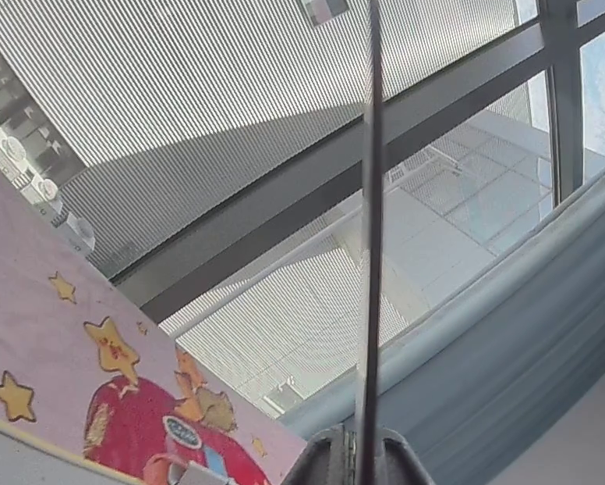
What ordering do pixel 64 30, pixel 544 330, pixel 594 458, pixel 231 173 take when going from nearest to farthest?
1. pixel 64 30
2. pixel 231 173
3. pixel 544 330
4. pixel 594 458

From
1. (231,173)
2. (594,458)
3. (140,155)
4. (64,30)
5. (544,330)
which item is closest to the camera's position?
(64,30)

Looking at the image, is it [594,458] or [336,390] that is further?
[594,458]

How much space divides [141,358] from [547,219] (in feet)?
4.173

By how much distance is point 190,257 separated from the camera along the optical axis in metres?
0.861

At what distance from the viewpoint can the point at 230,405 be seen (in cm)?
60.3

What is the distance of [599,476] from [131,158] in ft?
9.799

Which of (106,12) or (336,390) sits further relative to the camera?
(336,390)

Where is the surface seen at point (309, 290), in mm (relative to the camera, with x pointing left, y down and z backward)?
(-18, 135, -1139)

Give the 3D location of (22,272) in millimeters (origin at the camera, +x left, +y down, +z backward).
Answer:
(245, 27, -322)

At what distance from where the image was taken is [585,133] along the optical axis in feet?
4.170

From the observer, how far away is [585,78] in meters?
1.134

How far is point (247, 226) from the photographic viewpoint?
0.855 metres

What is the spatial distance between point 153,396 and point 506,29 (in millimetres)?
1182

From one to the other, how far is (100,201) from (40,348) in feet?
2.050

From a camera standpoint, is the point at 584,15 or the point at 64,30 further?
the point at 584,15

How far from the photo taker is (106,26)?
0.670m

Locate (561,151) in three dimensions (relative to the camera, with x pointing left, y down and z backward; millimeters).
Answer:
(-900, -317, -1233)

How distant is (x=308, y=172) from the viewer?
35.30 inches

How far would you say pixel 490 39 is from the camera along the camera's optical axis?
96.8cm

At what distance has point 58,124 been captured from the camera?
72.8 cm

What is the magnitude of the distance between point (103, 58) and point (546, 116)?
129.5 centimetres

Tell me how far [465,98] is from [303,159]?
40.6 centimetres
